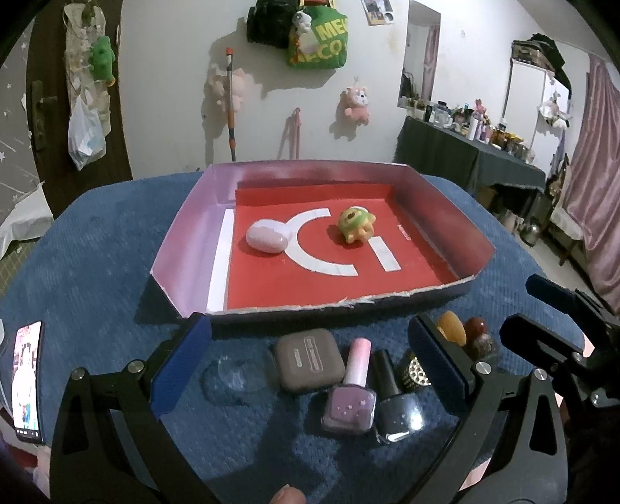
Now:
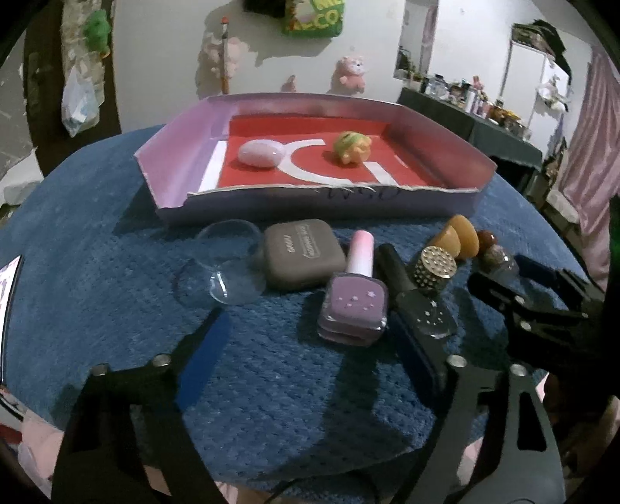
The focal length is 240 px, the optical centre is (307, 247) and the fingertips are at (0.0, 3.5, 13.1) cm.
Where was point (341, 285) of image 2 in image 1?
[340, 395]
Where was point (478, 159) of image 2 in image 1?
[478, 239]
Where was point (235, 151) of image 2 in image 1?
[242, 230]
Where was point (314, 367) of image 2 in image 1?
[317, 452]
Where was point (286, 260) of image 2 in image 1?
[295, 375]
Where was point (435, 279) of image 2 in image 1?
[417, 385]
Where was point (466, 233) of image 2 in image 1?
[453, 331]
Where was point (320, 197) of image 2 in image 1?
[324, 311]
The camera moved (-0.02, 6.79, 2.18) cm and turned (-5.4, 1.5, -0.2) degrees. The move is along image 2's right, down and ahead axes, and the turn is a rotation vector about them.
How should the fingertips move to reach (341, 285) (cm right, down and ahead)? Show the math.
In image 1: (340, 395)
Lens distortion: too large to triangulate
Depth ≈ 13.1 cm
Right of the camera = (x - centre x) × depth / focal length = (341 - 307) × 13.1 / 240 = 1.9 cm
Down from the camera = (y - centre y) × depth / focal length = (285 - 247) × 13.1 / 240 = 2.1 cm
Offset = (right, down, depth) - fingertips = (1.9, 2.1, 13.1) - (0.0, 3.5, 13.1) = (1.9, -1.4, 0.0) cm
Would closing now pinch that exact spot? maybe
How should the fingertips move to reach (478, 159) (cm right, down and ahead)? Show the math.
In image 1: (478, 239)
Lens distortion: too large to triangulate
Depth ≈ 20.5 cm
Right of the camera ≈ 19.2 cm
Down from the camera ≈ -9.9 cm
Offset = (right, down, depth) - fingertips = (19.2, -9.9, 20.5) - (0.0, 3.5, 13.1) = (19.2, -13.4, 7.4) cm
Would closing now pinch that exact spot? no
